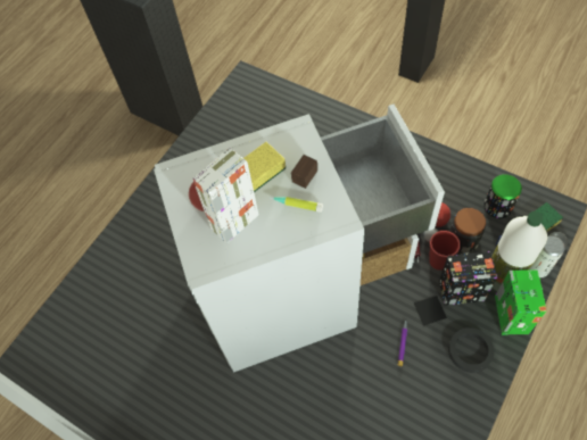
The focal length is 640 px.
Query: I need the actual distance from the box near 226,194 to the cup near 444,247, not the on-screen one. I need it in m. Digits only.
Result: 0.80
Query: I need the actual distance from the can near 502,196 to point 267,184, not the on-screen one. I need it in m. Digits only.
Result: 0.71
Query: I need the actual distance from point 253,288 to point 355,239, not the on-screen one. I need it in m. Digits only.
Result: 0.21
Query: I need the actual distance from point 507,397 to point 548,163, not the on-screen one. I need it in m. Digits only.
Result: 1.01
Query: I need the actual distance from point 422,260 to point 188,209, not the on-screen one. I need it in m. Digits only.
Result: 0.73
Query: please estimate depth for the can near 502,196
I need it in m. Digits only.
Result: 1.62
